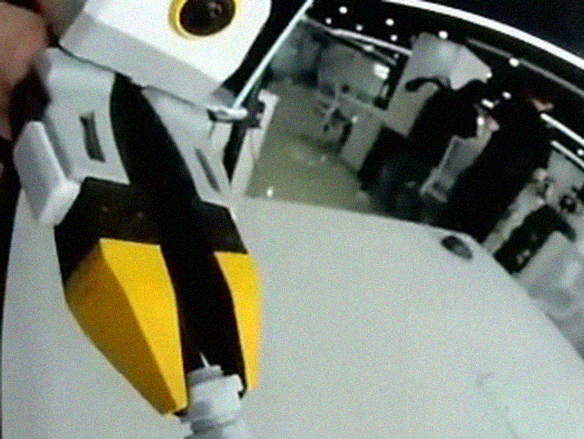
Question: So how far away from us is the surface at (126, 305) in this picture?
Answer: 8.4 cm

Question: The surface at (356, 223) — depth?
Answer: 78.1 cm

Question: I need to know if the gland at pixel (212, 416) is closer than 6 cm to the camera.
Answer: no

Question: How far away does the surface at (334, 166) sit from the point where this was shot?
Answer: 406.5 cm

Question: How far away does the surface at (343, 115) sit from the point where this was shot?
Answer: 459.3 cm

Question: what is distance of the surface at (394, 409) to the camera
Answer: 36.6 cm

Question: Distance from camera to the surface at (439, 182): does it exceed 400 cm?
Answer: no

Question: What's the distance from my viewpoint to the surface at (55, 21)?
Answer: 12.0 cm

